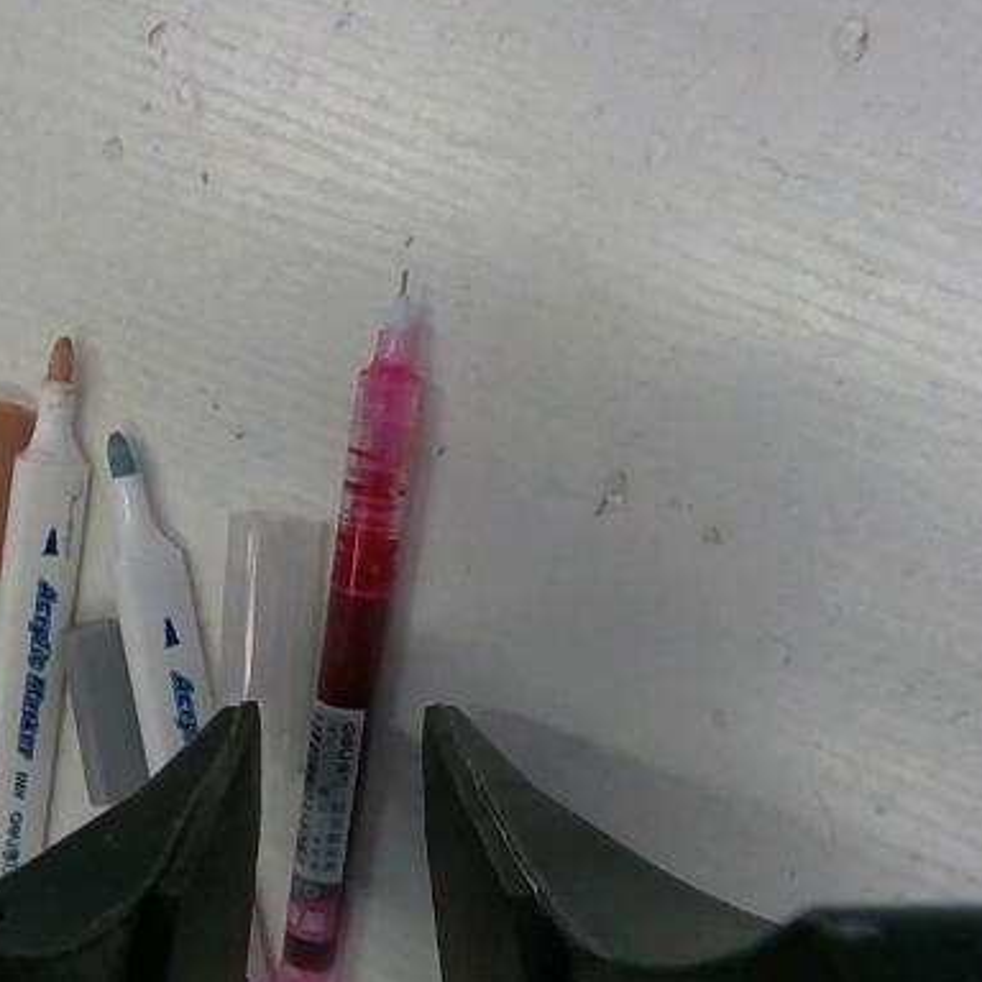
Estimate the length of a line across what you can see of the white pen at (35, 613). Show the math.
Actual size ≈ 1.2 cm
Opposite edges: (2, 610), (70, 618)
Apparent size = √((70 − 2)² + (618 − 610)²) = 68 px
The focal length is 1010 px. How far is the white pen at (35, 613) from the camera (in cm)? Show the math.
Distance from the camera = focal length × actual size ÷ apparent size = 1010 × 1.2 ÷ 68 = 17.8 cm
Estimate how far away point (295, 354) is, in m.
0.157
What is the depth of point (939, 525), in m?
0.132
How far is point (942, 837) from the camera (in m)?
0.137
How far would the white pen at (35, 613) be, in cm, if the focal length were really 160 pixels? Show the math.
Distance from the camera = focal length × actual size ÷ apparent size = 160 × 1.2 ÷ 68 = 2.8 cm
